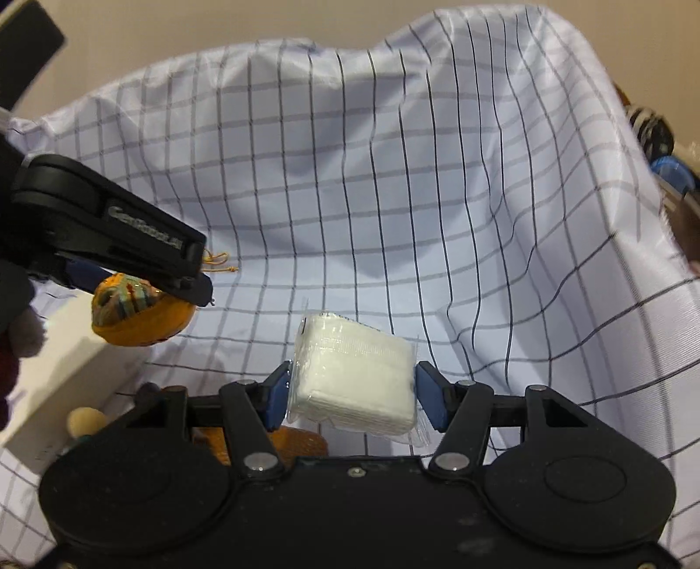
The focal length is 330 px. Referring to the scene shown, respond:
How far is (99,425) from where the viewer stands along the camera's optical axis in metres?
0.17

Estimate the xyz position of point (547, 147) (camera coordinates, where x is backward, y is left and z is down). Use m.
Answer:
(-0.255, -0.180, -0.136)

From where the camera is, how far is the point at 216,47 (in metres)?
0.29

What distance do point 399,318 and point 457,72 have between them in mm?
282

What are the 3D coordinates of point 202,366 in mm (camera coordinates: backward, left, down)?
(-271, 145, 71)

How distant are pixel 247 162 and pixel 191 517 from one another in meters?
0.35

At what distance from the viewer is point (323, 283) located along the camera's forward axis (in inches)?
14.70

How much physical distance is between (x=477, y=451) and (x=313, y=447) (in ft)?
0.56

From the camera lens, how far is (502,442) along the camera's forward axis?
220 mm

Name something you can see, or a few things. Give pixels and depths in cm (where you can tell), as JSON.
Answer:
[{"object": "plain beige wall", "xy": [218, 26], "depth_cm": 27.3}, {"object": "pouch", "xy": [140, 319], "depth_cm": 14.3}, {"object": "clear plastic wrapper", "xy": [354, 376]}]

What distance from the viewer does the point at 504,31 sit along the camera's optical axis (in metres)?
0.29

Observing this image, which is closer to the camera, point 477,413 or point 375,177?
point 477,413

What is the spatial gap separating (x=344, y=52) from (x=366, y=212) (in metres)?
0.20

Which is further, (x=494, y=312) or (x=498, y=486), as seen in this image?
(x=494, y=312)

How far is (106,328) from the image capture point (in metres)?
0.14

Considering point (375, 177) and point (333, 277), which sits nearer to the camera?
point (375, 177)

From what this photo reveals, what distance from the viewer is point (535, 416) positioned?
0.07m

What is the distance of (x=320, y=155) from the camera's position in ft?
1.12
